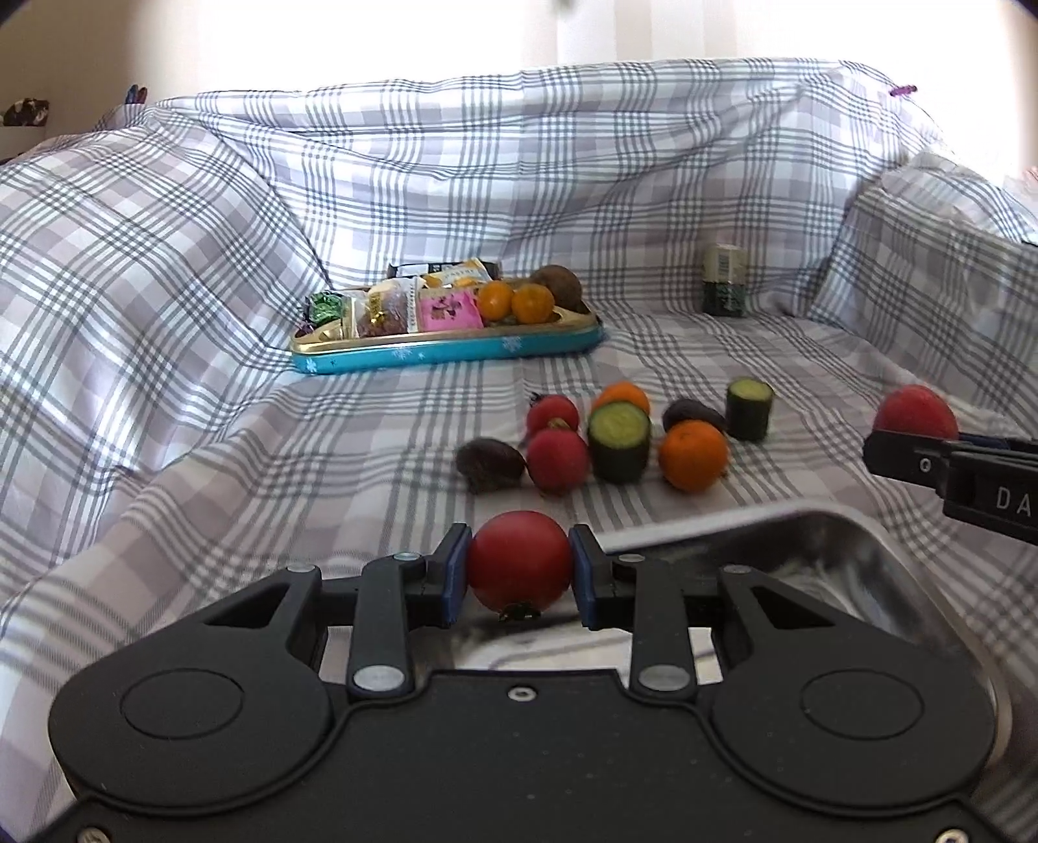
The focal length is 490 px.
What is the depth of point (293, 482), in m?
0.28
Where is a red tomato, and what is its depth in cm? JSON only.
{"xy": [519, 558], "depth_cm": 12.9}
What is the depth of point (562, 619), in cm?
21.6
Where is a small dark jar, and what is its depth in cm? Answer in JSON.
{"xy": [725, 279], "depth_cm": 55.7}
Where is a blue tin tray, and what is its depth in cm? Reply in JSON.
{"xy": [448, 347], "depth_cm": 42.7}
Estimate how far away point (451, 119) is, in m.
0.51
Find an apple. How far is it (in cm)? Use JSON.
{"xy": [917, 410], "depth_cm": 15.3}
